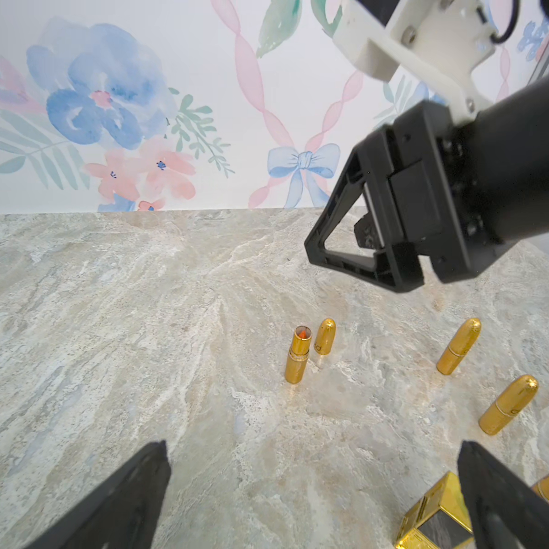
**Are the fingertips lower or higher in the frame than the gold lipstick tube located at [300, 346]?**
lower

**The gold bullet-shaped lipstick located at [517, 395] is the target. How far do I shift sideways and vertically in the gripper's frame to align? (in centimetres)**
17.9 cm to the right, then 12.0 cm down

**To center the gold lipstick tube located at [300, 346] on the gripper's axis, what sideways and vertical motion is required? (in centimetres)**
1.2 cm to the left, then 8.6 cm down

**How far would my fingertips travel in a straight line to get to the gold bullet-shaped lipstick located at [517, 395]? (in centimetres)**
~25.4 cm

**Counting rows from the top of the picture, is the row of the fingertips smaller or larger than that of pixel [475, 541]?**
smaller

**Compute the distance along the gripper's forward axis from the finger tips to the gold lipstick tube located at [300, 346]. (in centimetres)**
~15.6 cm

